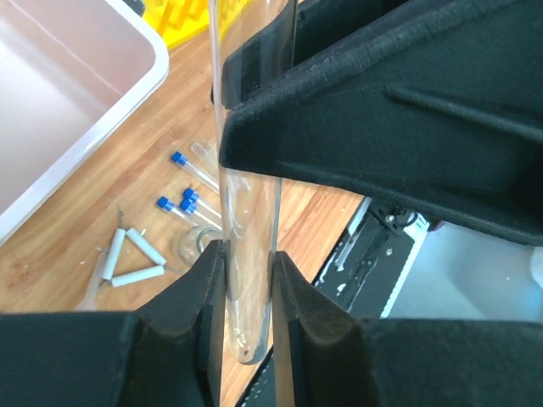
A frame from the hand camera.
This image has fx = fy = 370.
| the point at (228, 259) vs the point at (484, 195) farther | The point at (228, 259). |
| the point at (456, 54) camera distance | 6.6 cm. |
| the point at (97, 168)-the point at (531, 223) closer to camera | The point at (531, 223). |
